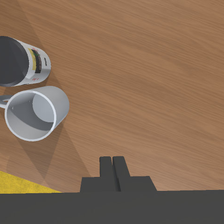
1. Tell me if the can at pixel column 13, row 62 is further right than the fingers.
no
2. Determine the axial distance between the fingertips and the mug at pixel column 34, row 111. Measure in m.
approx. 0.239 meters
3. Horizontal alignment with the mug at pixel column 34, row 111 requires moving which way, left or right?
left
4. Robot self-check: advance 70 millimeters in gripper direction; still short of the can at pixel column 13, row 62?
yes
